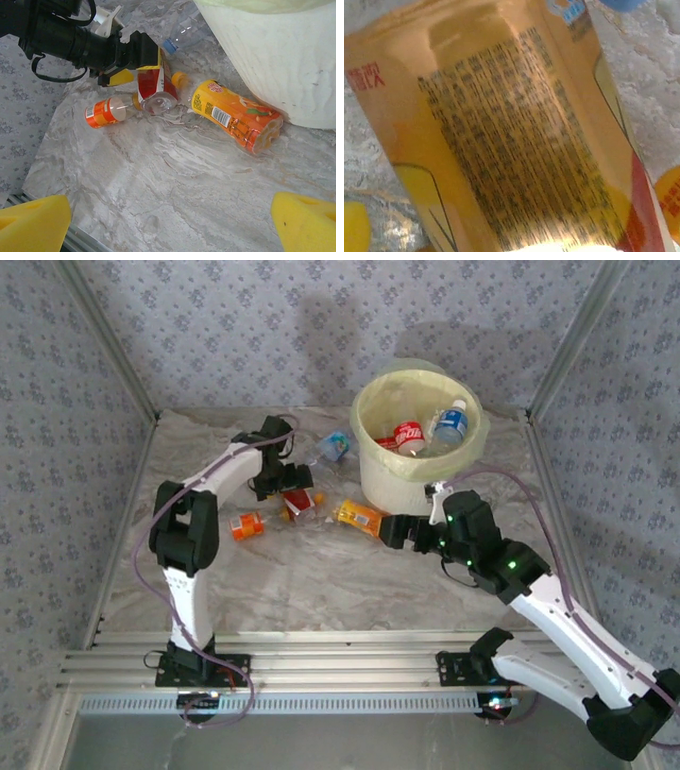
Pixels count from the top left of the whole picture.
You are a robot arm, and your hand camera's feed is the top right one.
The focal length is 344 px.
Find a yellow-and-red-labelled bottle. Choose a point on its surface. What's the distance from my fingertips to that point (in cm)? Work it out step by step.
Where the fingertips would meet: pixel (524, 221), depth ≈ 9.3 cm
Yellow-and-red-labelled bottle: pixel (497, 127), depth ≈ 7.3 cm
Forward = object depth - fingertip depth = 7.3 - 9.3 = -2.0 cm
Right of the fingertips ≈ -0.6 cm
Down from the fingertips ≈ -2.8 cm
Distance = √(forward² + right² + down²) = √((-2.0)² + (-0.6)² + (-2.8)²) = 3.5 cm
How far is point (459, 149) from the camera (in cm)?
7.3
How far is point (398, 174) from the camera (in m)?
0.087
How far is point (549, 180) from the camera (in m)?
0.077
